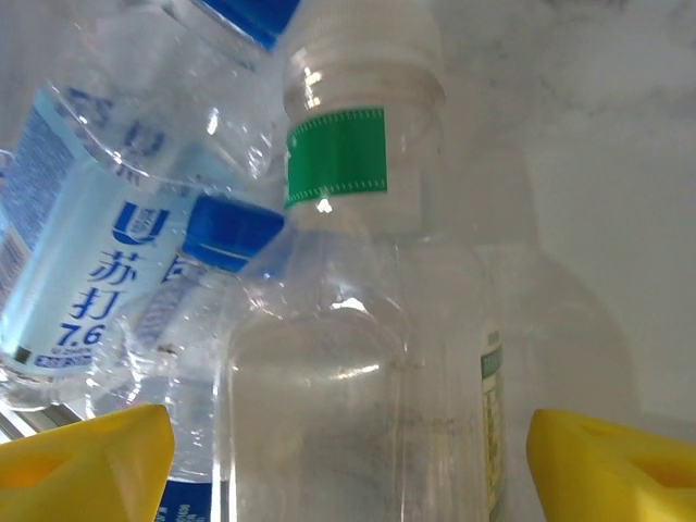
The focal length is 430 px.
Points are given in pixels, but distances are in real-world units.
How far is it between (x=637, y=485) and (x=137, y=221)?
125 millimetres

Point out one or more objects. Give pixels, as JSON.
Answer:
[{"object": "clear bottle", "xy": [359, 360]}]

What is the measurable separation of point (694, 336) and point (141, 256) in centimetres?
14.3

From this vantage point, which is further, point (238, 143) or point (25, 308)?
point (238, 143)

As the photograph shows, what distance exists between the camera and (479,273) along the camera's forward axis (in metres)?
0.111

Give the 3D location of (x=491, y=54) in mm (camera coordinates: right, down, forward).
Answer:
(39, -57, 115)

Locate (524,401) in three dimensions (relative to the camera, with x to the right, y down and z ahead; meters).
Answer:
(0.047, 0.036, 0.113)

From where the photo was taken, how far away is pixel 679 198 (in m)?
0.096

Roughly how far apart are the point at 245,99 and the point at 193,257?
6.6cm

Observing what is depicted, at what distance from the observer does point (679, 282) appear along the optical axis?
0.316 feet

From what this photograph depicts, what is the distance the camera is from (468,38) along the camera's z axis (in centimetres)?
11.8

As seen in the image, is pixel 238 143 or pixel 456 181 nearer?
pixel 456 181

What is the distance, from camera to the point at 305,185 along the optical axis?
0.094 m

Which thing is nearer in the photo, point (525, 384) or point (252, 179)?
point (525, 384)

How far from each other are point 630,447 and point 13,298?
0.528 feet

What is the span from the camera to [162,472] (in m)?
0.089

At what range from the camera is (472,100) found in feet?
0.385

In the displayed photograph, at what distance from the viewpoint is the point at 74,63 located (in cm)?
20.8
